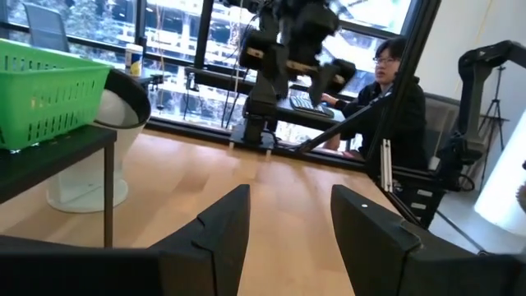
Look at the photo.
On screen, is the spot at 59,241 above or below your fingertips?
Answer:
Below.
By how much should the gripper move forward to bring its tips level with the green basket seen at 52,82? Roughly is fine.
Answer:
10cm.
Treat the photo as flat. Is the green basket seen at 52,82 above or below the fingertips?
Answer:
Above.
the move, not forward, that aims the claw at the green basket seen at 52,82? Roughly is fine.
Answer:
Left by 16cm, up by 4cm.
